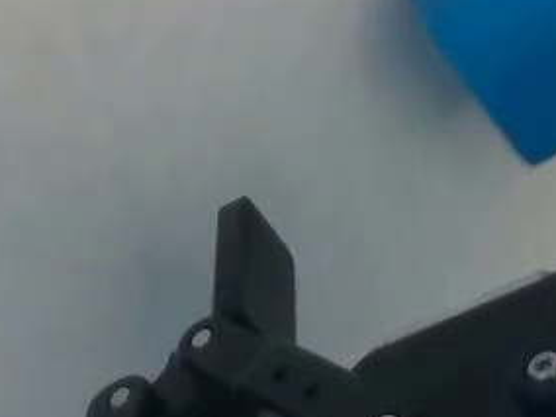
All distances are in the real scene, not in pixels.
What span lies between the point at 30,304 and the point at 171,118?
0.265ft

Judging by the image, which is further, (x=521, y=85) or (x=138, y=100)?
(x=138, y=100)

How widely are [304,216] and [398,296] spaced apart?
0.135 ft

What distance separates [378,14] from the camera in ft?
1.061

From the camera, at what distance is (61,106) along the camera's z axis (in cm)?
34.0

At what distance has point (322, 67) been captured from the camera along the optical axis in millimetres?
331

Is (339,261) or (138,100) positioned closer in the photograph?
(138,100)

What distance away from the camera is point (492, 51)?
0.902 ft

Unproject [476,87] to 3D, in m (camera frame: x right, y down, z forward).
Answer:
(0.046, -0.028, 0.280)

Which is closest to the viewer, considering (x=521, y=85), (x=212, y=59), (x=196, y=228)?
(x=521, y=85)

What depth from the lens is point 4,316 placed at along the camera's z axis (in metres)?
0.377

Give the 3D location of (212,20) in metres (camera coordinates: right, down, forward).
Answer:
(-0.018, -0.050, 0.325)

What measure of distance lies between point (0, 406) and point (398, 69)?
17.6cm

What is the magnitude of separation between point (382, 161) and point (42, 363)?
0.431 feet

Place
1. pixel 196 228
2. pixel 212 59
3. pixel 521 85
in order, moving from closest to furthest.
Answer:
pixel 521 85 < pixel 212 59 < pixel 196 228

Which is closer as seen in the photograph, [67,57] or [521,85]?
[521,85]

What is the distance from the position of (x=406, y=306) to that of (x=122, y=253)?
9.0 centimetres

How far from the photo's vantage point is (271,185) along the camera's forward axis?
1.150 ft

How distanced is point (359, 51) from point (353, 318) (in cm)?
9.0

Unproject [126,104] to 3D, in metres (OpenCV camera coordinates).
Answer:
(-0.043, -0.029, 0.339)

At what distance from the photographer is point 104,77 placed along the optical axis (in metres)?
0.335

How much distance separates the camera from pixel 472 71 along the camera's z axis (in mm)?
278

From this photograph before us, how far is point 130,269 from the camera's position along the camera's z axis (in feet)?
1.205
